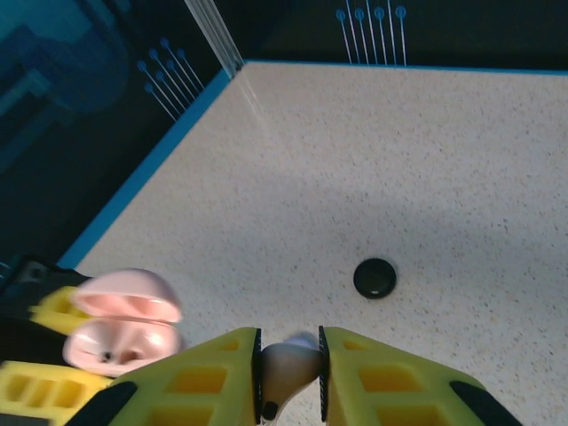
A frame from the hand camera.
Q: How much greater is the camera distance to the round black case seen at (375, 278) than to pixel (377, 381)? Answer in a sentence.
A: Seen from the camera, the round black case seen at (375, 278) lies further off than pixel (377, 381) by about 0.33 m.
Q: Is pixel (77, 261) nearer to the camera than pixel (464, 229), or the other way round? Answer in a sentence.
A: Between pixel (464, 229) and pixel (77, 261), the one that comes first in depth is pixel (464, 229).
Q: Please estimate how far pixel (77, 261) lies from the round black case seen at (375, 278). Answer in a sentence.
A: The direct distance between pixel (77, 261) and the round black case seen at (375, 278) works out to 0.55 m.
